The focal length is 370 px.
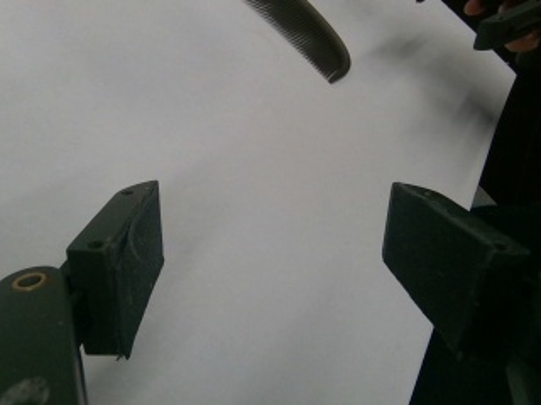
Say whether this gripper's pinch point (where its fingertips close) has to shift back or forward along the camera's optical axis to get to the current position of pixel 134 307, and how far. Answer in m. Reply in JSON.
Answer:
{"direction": "back", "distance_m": 0.033}

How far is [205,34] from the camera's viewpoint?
0.766ft

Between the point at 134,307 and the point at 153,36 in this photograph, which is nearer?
the point at 134,307

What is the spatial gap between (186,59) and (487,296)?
0.196m

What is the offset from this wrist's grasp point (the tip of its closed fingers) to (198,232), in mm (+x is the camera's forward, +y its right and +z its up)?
(56, -33, -12)

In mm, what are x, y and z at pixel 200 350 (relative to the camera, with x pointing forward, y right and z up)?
(145, -28, -59)

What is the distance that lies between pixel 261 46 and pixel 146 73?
0.097 m

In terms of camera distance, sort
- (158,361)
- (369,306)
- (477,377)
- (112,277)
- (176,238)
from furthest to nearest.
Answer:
(477,377) → (369,306) → (176,238) → (158,361) → (112,277)

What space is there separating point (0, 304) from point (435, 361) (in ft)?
0.794

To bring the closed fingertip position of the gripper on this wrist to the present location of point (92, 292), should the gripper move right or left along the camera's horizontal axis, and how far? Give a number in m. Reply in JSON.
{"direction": "left", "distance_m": 0.034}

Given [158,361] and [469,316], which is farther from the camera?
[158,361]

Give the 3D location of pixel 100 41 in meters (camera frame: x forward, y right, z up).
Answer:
(0.187, -0.091, 0.086)

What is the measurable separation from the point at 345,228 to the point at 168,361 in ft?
0.411

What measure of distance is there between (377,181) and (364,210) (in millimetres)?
31

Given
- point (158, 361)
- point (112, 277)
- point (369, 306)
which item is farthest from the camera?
point (369, 306)

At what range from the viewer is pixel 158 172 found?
170 mm

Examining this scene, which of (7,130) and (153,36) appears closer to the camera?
(7,130)

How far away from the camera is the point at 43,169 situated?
143 mm

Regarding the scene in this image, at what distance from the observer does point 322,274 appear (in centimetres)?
19.5

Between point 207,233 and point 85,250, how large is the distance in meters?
0.105

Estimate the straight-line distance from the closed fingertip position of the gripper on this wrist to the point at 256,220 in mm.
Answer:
77

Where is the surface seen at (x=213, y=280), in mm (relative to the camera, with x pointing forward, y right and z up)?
(161, -25, -35)

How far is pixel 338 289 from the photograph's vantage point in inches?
7.73

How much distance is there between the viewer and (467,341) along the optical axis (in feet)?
0.258

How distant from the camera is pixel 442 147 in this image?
323mm

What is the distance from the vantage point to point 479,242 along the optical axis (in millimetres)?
75

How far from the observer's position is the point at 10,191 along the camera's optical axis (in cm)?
13.2
